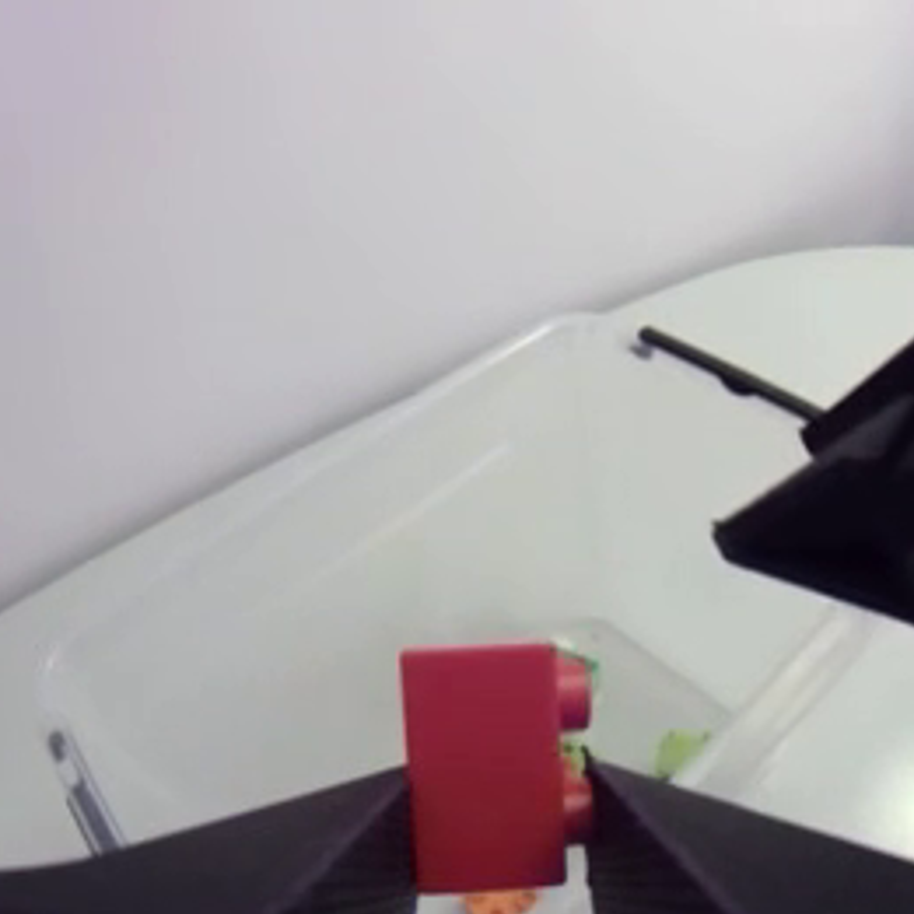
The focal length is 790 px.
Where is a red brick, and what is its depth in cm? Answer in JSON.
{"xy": [485, 768], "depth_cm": 10.0}
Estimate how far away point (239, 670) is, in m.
0.298
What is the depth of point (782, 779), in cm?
36.8
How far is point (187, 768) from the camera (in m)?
0.296
